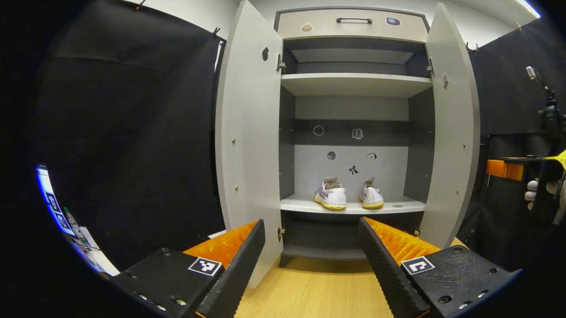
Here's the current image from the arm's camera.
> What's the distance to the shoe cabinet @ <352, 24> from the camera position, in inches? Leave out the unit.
15.1
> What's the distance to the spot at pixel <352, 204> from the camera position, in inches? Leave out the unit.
21.7
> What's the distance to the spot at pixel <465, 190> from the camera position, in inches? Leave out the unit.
9.1
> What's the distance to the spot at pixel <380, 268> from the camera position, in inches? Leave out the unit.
3.4
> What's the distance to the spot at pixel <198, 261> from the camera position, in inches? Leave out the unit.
3.2
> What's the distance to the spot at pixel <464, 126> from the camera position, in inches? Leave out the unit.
9.4
